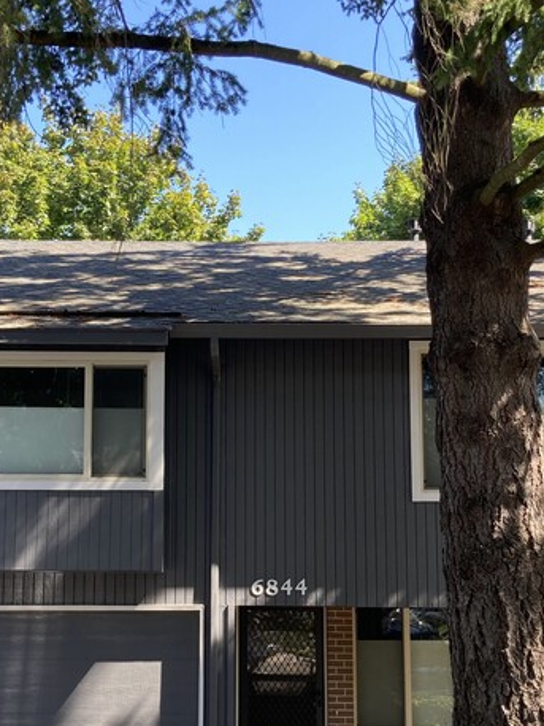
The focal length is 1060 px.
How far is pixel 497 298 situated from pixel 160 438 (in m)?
3.96

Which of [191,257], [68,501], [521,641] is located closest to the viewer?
[521,641]

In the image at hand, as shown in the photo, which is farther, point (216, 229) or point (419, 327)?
point (216, 229)

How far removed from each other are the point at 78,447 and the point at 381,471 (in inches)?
122

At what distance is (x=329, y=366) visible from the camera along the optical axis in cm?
1120

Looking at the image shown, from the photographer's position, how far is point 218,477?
35.2 feet

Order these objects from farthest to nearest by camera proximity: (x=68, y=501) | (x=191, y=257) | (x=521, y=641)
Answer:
(x=191, y=257) > (x=68, y=501) > (x=521, y=641)

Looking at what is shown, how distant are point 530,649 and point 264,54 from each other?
4747 mm

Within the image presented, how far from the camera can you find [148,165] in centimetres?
902

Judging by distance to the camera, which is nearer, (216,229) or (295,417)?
(295,417)

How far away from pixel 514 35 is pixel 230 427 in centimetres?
485

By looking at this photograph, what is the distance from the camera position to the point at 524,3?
6.98 meters

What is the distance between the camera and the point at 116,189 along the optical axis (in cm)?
2473

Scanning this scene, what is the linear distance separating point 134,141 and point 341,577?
4.82 m

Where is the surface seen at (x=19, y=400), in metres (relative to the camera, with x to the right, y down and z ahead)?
(-2.57, 0.38, 10.66)

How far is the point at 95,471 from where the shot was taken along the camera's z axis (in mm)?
10513

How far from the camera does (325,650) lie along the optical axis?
38.5 feet

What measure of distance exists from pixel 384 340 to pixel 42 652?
15.7ft

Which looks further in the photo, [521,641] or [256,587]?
[256,587]

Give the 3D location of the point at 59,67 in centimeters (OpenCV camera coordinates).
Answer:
(-168, -232, 852)

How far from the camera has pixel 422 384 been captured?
11234mm

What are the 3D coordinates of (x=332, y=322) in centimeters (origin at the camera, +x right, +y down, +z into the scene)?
(58, -39, 1055)

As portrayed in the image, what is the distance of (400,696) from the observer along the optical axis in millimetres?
11769
